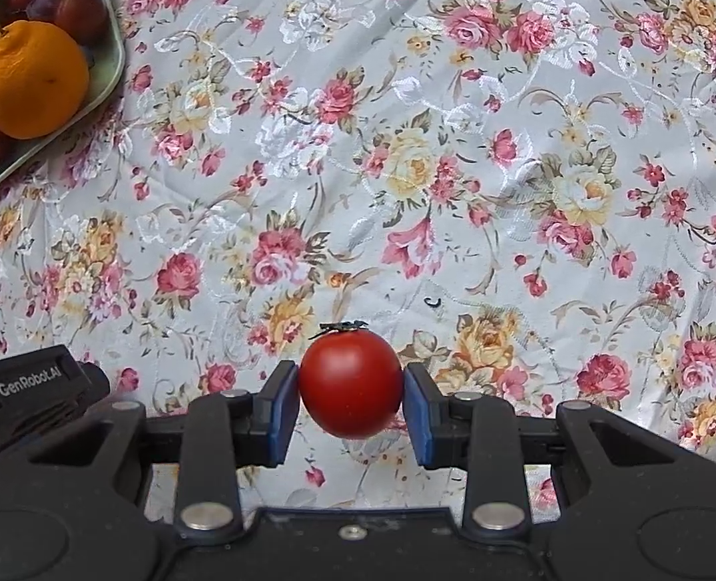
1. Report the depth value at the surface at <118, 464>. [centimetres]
6.8
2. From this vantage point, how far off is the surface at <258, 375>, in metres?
0.226
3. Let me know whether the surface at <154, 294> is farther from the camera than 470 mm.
No.
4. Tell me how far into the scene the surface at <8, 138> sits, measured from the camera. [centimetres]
24.9
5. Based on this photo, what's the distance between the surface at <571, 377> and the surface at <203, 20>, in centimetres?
27.1
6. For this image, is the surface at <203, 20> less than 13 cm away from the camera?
No.
